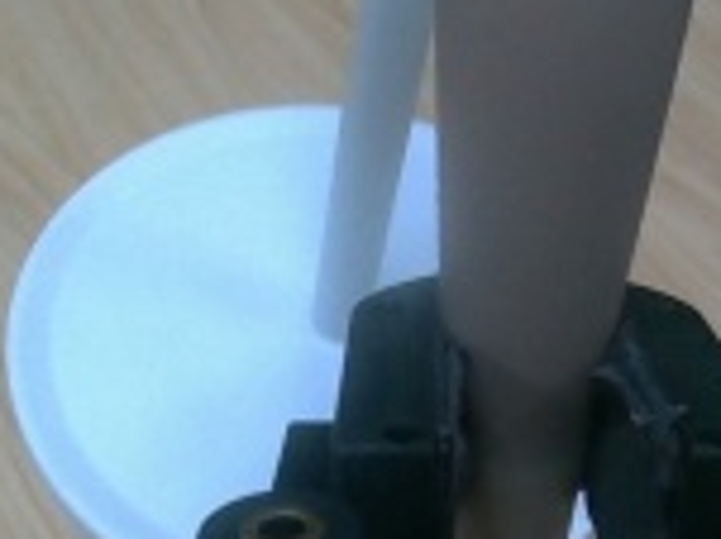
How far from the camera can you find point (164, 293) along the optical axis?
0.344 meters

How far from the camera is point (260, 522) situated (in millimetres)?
72

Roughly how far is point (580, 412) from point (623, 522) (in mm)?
11

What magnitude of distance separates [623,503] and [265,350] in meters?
0.256

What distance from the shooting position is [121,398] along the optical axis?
0.317m

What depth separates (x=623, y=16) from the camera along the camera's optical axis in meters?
0.068

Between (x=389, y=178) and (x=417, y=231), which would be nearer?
(x=389, y=178)

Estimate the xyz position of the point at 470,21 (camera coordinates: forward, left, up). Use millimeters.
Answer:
(71, -8, 17)

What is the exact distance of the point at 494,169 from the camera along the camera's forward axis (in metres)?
0.077

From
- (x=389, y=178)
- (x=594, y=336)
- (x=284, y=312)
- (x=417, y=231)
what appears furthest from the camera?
(x=417, y=231)

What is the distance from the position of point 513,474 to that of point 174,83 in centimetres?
36.1

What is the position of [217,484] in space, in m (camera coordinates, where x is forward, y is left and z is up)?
(0.301, 0.041, -0.063)

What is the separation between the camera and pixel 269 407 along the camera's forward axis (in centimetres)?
32.0

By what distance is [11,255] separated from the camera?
1.186ft

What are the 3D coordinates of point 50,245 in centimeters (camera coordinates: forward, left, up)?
(35.0, 10.2, 0.7)

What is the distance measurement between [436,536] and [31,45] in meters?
0.402

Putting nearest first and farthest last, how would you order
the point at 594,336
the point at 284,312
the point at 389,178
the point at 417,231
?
the point at 594,336
the point at 389,178
the point at 284,312
the point at 417,231

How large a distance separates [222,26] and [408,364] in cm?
39.4

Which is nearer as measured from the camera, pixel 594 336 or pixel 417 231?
pixel 594 336

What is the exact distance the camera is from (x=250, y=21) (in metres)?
0.465

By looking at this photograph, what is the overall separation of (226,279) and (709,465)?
11.30 inches

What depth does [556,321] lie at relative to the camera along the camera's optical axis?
84 millimetres

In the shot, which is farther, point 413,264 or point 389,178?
point 413,264
